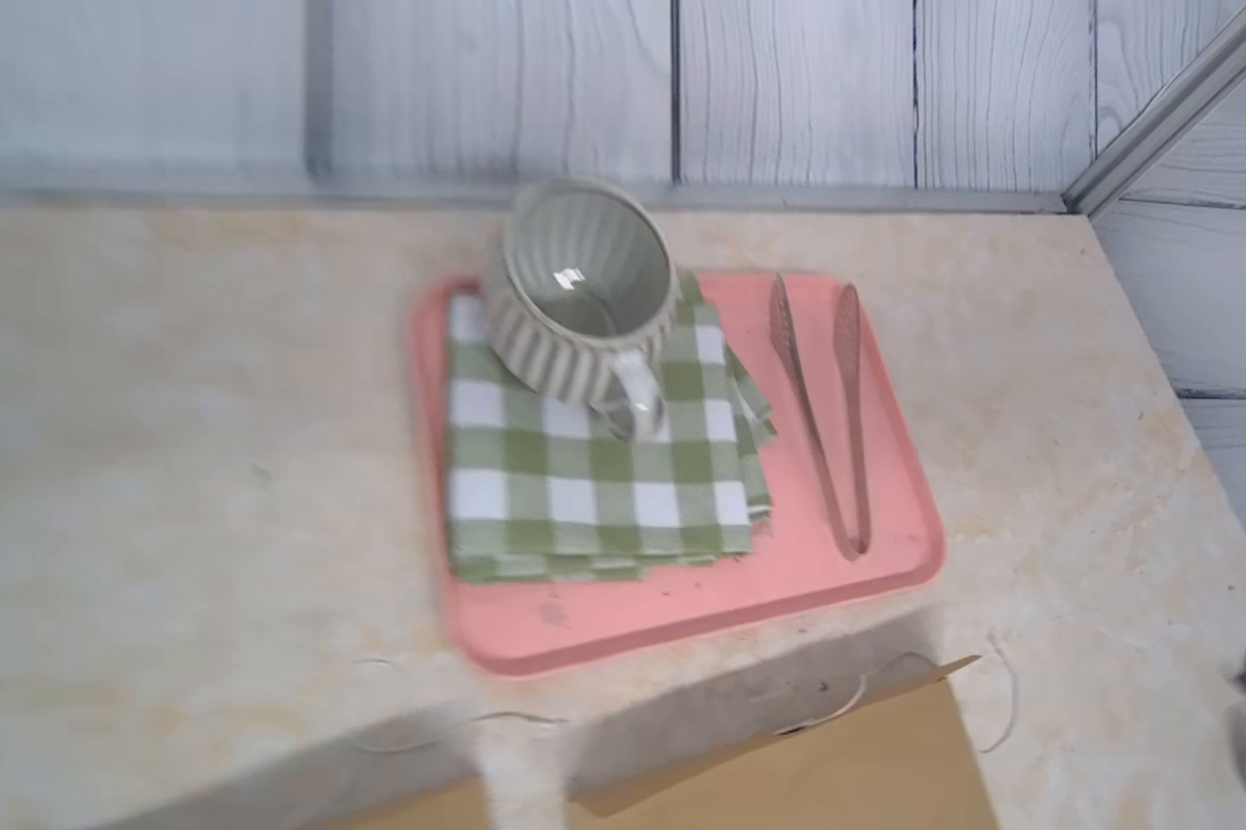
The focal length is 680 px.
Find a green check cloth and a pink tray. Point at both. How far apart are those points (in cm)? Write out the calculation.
Green check cloth: at (574, 504), depth ~ 35.6 cm
Pink tray: at (526, 626), depth ~ 33.8 cm
Gap in the image plane ~ 6.0 cm
Depth gap = 35.6 - 33.8 = 1.8 cm
Total distance = sqrt(gap in the image plane**2 + depth gap**2) = sqrt(6.0**2 + 1.8**2) = 6.3 cm
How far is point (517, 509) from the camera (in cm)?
34.1
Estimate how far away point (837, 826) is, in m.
0.358
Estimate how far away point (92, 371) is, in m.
0.315
